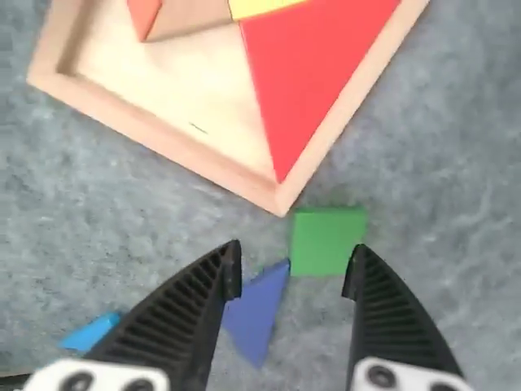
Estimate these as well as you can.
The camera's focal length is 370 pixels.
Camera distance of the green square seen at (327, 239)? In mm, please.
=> 181 mm
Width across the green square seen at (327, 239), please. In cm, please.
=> 3.5 cm
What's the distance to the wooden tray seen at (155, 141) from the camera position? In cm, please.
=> 15.9 cm
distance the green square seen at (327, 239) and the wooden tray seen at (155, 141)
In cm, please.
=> 9.3 cm
